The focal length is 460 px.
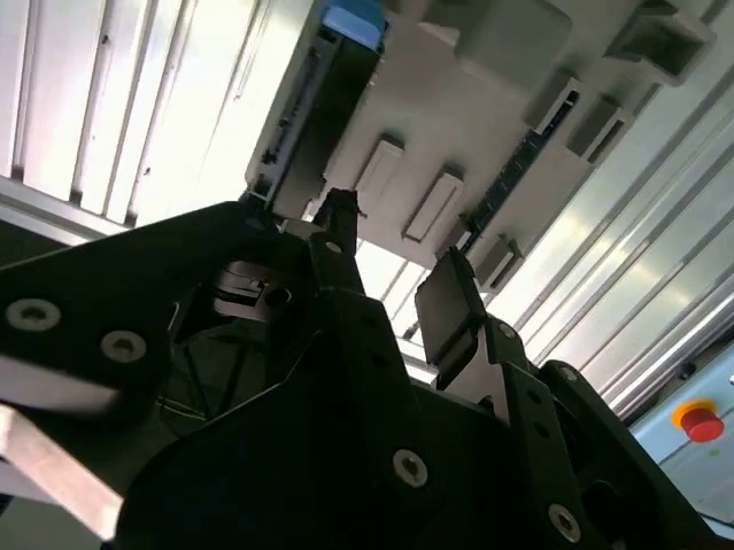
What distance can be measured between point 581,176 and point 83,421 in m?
0.33

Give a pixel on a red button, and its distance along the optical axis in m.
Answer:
(702,420), 0.382 m

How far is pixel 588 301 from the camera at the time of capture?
0.38 m

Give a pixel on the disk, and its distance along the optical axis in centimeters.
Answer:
[303,108], 14.8 centimeters

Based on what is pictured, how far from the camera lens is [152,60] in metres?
0.28

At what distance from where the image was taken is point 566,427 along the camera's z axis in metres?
0.11

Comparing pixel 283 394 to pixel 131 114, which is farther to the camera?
pixel 131 114

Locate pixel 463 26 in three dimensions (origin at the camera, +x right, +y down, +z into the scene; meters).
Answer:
(0.034, -0.087, 0.159)

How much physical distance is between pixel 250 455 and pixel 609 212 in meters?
0.34

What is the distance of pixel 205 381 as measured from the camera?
1391 mm

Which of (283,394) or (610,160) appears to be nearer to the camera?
(283,394)

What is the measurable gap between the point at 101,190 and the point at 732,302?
1.664ft

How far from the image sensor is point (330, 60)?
141mm

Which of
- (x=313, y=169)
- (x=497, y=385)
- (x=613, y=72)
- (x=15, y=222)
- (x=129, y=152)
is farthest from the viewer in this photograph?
(x=15, y=222)

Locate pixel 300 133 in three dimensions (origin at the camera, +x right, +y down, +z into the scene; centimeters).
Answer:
(-2.2, -4.7, 15.3)

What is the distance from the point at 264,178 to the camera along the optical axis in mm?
161

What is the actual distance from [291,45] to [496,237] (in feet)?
0.63

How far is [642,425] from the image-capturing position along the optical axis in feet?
1.36

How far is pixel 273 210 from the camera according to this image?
0.547 ft
